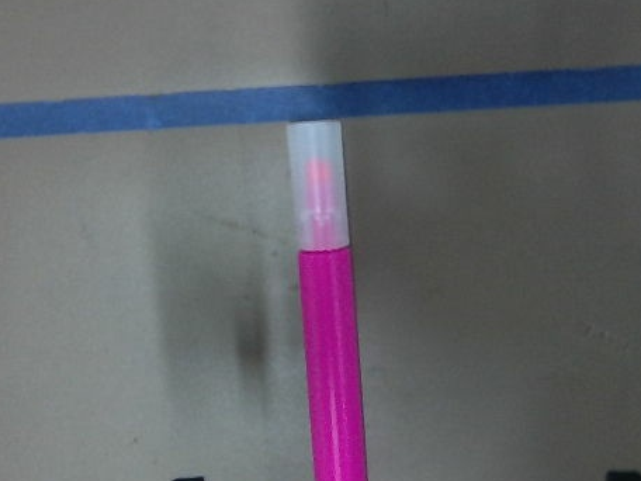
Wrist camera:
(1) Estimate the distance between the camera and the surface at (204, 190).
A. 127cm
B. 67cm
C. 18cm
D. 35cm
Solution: C.
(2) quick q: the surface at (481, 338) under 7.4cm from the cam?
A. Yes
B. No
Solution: B.
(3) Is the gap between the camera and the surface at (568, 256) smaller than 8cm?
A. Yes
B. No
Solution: B.
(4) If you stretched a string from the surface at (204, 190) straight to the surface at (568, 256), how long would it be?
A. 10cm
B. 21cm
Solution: A.
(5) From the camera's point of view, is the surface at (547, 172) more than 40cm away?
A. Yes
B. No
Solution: B.
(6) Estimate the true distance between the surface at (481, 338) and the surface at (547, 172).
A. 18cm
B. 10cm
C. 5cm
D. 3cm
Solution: C.
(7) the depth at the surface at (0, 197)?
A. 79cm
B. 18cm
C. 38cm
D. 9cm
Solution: B.
